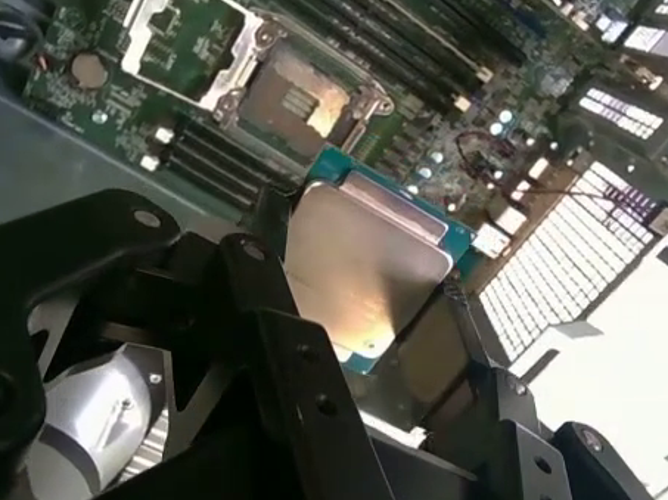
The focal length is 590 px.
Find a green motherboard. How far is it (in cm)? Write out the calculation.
Pixel: (213, 55)
Edge pixels: (33, 75), (631, 75)
Span in pixels = 631 − 33 = 598 px
Actual span ≈ 34.3 cm
Depth = focal length × actual span / span in pixels = 590 × 34.3 / 598 = 33.8 cm
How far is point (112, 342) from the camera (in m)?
0.097
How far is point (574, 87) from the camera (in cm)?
36.1
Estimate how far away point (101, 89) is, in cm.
35.2
